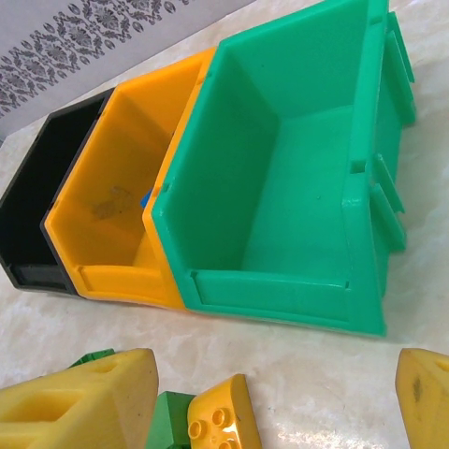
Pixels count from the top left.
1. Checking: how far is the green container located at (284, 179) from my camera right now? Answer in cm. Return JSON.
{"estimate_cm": 27.4}
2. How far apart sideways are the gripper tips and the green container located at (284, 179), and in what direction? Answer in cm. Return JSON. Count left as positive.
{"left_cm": -0.7}
